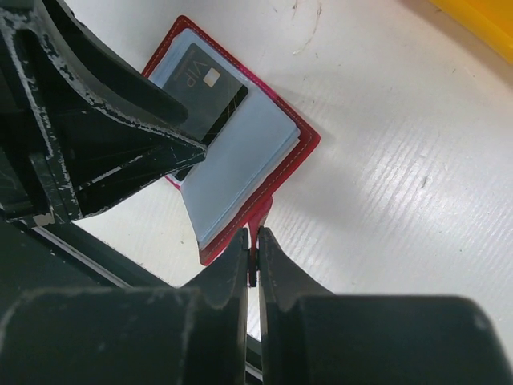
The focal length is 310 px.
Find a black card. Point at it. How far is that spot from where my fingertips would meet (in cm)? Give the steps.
Where the fingertips would meet: pixel (254, 233), depth ≈ 14.9 cm
Black card: pixel (209, 91), depth ≈ 21.9 cm
Ahead = object depth − fingertip depth = 21.9 − 14.9 = 7.0 cm
Right of the fingertips ≈ -3.2 cm
Down from the fingertips ≈ -9.1 cm
Total distance = √(ahead² + right² + down²) = √(7.0² + (-3.2)² + (-9.1)²) = 11.9 cm
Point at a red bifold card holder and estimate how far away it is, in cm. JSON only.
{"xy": [257, 140], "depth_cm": 20.4}
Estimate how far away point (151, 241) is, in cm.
26.3
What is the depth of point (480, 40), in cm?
18.0
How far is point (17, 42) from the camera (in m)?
0.090
